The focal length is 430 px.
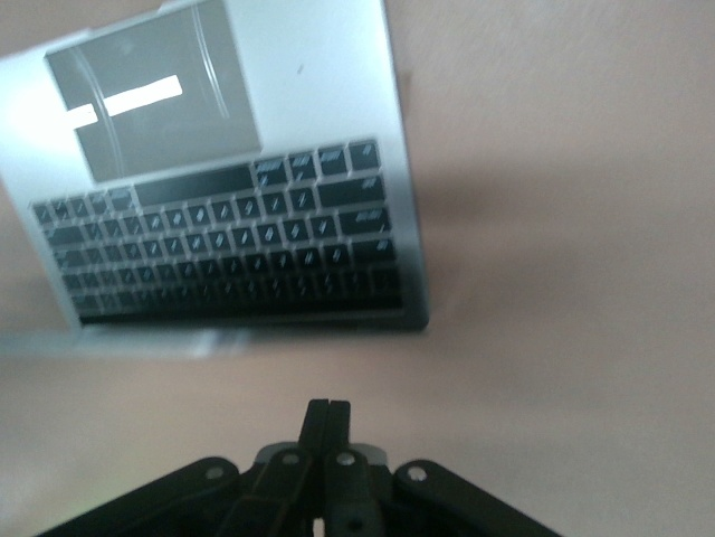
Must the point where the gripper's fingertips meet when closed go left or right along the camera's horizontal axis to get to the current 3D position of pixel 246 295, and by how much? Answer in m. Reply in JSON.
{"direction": "left", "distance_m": 0.068}

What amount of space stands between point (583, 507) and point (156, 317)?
1.109 feet

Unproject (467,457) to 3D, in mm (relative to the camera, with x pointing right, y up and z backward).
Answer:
(77, -133, -307)

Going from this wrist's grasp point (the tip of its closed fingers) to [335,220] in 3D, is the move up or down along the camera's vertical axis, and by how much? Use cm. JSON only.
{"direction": "up", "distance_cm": 8.9}

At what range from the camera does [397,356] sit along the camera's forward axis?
29.2 cm

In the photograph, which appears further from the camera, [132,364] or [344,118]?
[132,364]

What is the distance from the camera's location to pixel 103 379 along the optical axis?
1.257ft

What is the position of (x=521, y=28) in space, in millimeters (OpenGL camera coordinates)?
(78, 117, -208)

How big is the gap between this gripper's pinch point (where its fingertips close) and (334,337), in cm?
13.5

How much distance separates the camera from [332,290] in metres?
0.278

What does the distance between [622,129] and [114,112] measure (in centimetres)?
29.6

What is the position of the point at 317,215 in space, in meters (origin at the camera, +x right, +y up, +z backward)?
(-0.026, 0.033, -0.263)

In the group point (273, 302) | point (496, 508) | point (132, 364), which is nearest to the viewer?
point (496, 508)

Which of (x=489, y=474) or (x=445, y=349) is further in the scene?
(x=489, y=474)

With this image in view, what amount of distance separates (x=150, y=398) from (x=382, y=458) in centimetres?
31.2

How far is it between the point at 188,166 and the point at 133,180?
4.6cm

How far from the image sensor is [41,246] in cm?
33.5

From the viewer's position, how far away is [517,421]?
286 mm

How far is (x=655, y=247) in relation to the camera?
227 millimetres

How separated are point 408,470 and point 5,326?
0.441 metres

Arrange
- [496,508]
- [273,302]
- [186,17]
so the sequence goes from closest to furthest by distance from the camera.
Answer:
1. [496,508]
2. [186,17]
3. [273,302]

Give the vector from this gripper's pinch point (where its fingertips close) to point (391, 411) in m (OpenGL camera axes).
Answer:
(0.033, -0.041, -0.146)

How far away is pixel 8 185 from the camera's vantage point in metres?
0.321

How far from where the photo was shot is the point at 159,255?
1.007 ft

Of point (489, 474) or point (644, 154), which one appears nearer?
point (644, 154)

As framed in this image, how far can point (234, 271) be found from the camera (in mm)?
294

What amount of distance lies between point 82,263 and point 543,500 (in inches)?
15.13
